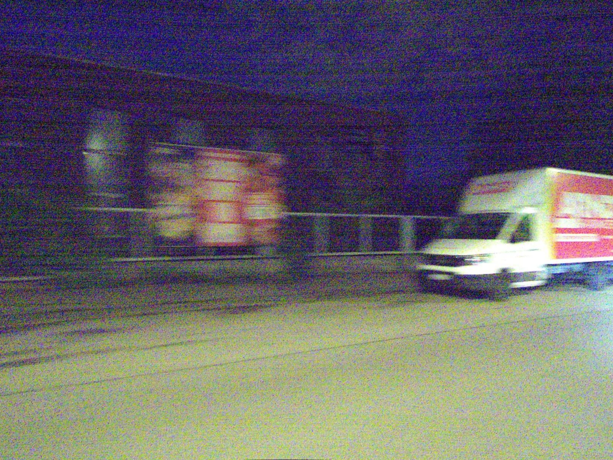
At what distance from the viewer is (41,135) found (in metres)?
13.5

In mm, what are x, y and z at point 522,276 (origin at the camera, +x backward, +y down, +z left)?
(-9546, 1098, -5315)

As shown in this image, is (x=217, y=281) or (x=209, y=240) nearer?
(x=217, y=281)

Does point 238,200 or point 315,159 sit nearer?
point 238,200

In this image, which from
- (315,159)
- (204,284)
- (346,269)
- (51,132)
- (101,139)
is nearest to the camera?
(204,284)

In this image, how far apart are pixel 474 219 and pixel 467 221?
0.19 meters

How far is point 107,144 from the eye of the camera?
14.8 meters

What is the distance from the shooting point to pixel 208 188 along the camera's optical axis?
10.1 meters

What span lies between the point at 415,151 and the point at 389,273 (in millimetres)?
11236

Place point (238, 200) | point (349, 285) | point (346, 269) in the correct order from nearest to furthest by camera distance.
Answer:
1. point (349, 285)
2. point (238, 200)
3. point (346, 269)

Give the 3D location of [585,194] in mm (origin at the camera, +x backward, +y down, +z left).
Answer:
(-10866, -953, -7736)

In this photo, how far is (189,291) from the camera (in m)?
8.17

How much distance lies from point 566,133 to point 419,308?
12.0 metres

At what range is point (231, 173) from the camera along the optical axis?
10.4 metres

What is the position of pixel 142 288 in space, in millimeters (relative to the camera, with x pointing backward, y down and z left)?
(-8221, 1246, 3661)

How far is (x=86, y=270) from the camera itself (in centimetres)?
872

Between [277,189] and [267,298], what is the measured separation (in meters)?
3.78

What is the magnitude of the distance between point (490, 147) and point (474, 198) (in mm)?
9992

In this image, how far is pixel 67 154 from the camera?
13941 millimetres

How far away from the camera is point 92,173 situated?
48.3 ft

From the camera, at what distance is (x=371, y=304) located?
7933mm

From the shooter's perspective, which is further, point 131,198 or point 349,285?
point 131,198

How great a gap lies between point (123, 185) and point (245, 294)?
31.3ft
